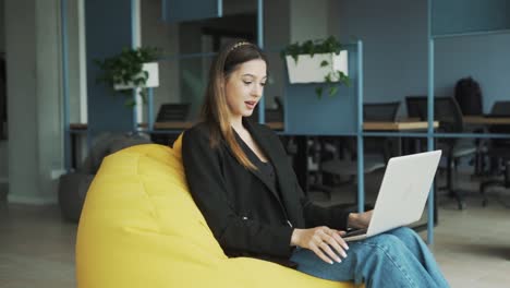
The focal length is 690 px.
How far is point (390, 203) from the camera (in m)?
2.064
